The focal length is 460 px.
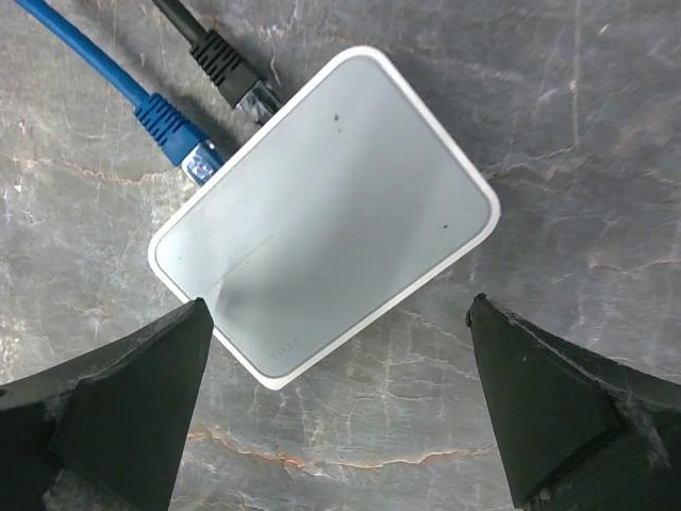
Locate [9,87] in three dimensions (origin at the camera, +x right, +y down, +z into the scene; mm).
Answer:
(-123, -62, 171)

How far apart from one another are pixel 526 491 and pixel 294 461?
0.12m

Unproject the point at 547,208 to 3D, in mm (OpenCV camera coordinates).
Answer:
(70, -16, 155)

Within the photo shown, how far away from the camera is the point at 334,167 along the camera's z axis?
0.459ft

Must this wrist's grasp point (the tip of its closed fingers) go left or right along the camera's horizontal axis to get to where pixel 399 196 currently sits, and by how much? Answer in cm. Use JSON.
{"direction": "right", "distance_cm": 1.8}

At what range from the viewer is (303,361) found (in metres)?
0.16

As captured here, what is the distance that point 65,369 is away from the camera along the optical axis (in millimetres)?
90

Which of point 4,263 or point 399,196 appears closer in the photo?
point 399,196

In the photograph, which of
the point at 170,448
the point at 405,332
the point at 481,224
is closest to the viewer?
the point at 170,448

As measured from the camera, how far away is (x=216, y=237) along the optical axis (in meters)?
0.15

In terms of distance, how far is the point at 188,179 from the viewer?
0.561 ft

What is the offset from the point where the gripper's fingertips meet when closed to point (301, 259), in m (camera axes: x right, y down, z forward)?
(-0.012, -0.016, 0.000)

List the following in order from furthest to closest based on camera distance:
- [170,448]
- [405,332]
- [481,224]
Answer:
[405,332]
[481,224]
[170,448]

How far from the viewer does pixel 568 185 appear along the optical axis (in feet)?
0.50

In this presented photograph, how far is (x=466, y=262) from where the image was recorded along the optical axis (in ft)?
0.54

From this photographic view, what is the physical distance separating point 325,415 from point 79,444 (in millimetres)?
129

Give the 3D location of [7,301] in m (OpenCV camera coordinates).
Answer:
(-0.145, 0.020, 0.200)

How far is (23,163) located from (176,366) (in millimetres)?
119

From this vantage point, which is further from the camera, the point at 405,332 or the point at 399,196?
the point at 405,332

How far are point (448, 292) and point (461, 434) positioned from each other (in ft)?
0.21

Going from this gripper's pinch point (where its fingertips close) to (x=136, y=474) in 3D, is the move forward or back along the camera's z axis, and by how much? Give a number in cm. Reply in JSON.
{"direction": "back", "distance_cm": 5.3}

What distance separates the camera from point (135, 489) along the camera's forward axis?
9.6 centimetres

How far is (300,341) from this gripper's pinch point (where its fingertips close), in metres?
0.02

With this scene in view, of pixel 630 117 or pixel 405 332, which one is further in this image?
pixel 405 332

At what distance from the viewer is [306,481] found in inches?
8.08

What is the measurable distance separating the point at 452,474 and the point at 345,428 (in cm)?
4.9

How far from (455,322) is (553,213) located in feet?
0.17
